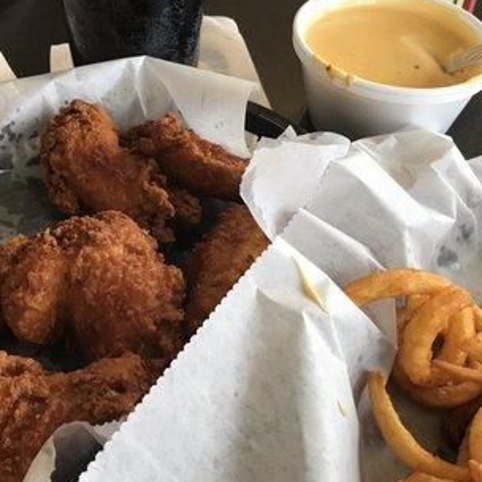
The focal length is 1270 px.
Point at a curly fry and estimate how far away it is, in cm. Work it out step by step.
Location: (395, 286)
Edge pixels: (344, 290), (451, 281)
Size in pixels = sqrt((451 - 344)**2 + (290 - 281)**2) = 107 px
True size ~ 4.7 cm
Depth = focal length * true size / size in pixels = 1270 * 4.7 / 107 = 55.8 cm
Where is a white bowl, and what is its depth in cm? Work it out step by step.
Location: (371, 95)
Edge pixels: (298, 57), (473, 95)
Size in pixels = sqrt((473 - 298)**2 + (95 - 57)**2) = 179 px
True size ~ 9.0 cm
Depth = focal length * true size / size in pixels = 1270 * 9.0 / 179 = 63.9 cm
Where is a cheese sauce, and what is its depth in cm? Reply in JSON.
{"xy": [392, 42], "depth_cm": 68.0}
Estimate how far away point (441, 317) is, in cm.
55.3
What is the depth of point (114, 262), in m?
0.580
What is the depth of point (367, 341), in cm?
56.3
